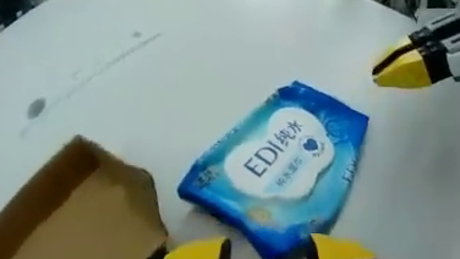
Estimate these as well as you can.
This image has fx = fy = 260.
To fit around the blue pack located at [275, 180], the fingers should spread 4.5 in.
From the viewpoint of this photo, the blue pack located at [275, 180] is 8.1 in away.
